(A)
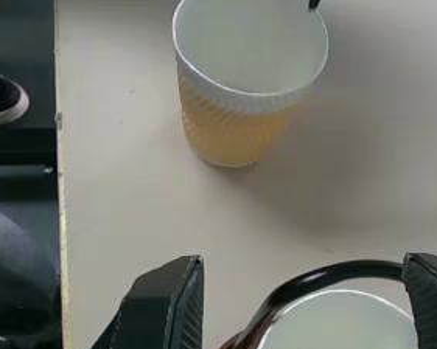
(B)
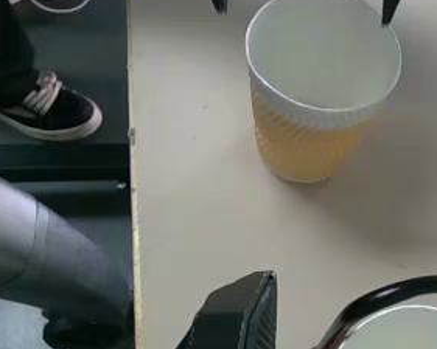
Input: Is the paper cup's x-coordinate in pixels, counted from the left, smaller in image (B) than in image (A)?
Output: No
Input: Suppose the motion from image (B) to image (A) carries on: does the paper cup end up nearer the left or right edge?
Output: Left
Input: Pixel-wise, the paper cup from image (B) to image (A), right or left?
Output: Left
